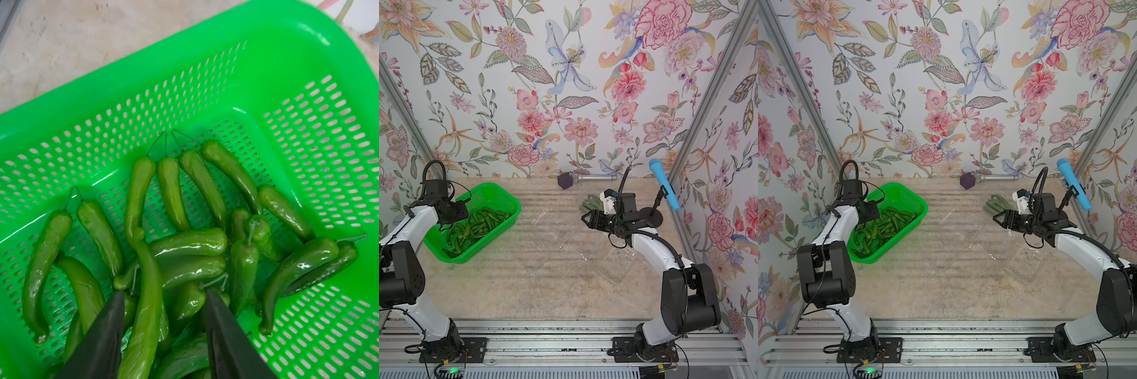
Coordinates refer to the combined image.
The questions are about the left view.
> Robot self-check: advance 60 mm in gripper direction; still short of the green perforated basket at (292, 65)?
Yes
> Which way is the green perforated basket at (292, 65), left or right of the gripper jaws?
right
